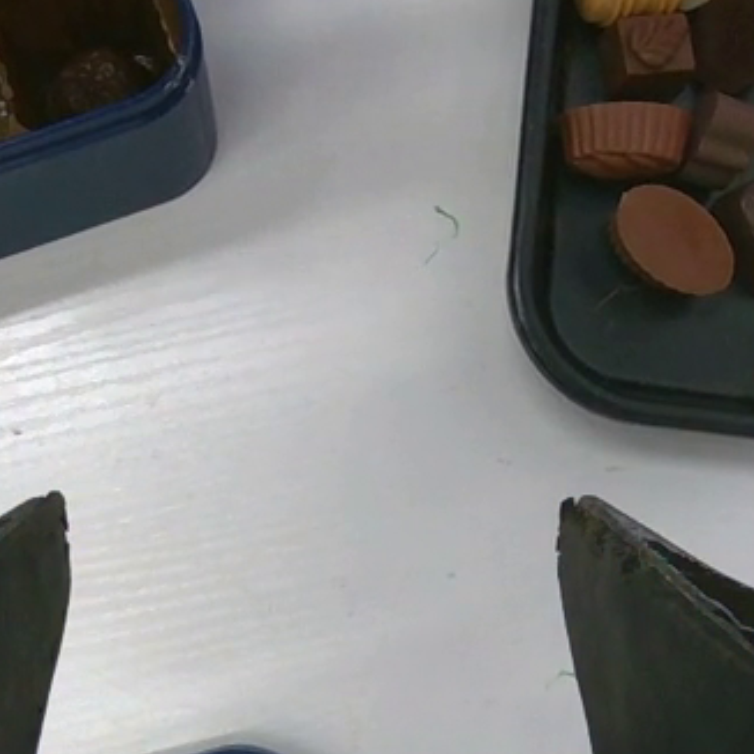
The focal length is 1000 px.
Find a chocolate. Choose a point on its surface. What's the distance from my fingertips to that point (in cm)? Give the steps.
Where the fingertips would meet: at (310, 516), depth ≈ 15.0 cm
Chocolate: at (669, 239), depth ≈ 27.5 cm
Ahead = object depth − fingertip depth = 27.5 − 15.0 = 12.5 cm
Right of the fingertips ≈ 9.8 cm
Down from the fingertips ≈ -6.2 cm
Total distance = √(ahead² + right² + down²) = √(12.5² + 9.8² + (-6.2)²) = 17.1 cm
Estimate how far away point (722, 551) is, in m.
0.279
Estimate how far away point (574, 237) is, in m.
0.291
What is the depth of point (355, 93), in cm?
29.8
